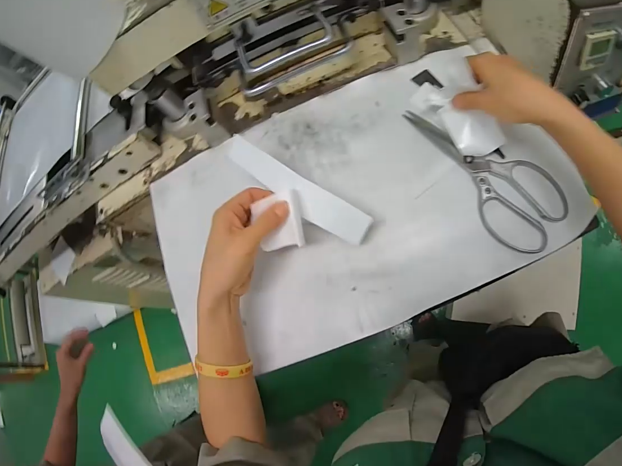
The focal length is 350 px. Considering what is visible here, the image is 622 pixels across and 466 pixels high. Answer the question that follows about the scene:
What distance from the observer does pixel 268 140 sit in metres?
0.434

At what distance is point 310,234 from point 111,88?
299mm

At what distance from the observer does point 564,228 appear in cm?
30.5

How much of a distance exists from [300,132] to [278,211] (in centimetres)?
14.1

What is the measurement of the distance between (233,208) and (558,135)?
312mm

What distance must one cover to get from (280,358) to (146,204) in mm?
344

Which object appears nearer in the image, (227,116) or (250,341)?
(250,341)

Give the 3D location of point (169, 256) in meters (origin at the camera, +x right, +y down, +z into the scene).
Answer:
(-0.190, 0.033, 0.438)

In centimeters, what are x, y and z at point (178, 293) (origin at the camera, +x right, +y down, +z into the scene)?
(-17.5, 7.9, 42.8)

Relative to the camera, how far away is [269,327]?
0.384 metres

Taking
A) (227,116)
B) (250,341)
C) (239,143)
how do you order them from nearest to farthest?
(239,143) → (250,341) → (227,116)

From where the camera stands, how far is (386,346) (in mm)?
1241

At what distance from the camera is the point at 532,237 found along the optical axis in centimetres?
31.4

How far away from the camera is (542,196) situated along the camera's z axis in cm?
31.6

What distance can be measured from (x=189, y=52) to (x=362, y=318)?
1.144 feet

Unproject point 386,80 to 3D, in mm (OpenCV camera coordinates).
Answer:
(92, -195, 408)

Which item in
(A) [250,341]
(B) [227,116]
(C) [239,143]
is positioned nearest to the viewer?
(C) [239,143]

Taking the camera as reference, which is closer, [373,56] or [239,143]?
[239,143]

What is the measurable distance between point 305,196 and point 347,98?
0.170 meters

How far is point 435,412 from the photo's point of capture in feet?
0.928

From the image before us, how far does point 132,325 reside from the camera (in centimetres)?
161.7

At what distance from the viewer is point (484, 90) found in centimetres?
28.3
